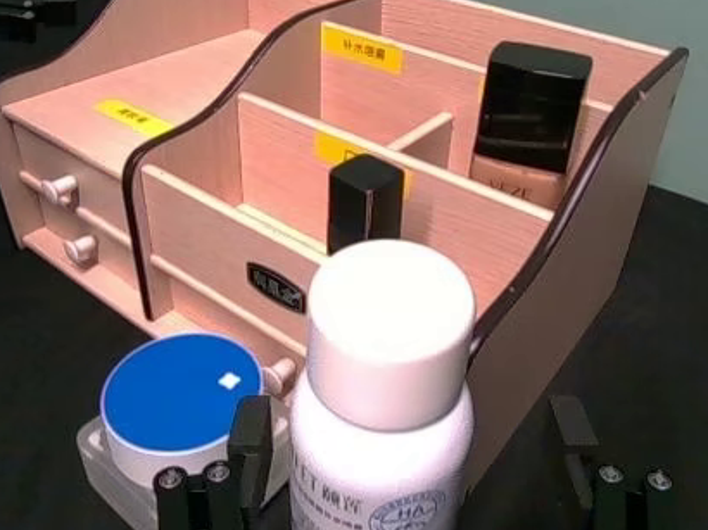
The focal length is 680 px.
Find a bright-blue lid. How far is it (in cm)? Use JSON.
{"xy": [171, 396], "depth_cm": 22.6}
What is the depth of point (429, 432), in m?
0.144
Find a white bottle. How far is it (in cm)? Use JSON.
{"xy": [384, 408], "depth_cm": 13.7}
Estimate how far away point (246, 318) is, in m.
0.277
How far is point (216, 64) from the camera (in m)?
0.397
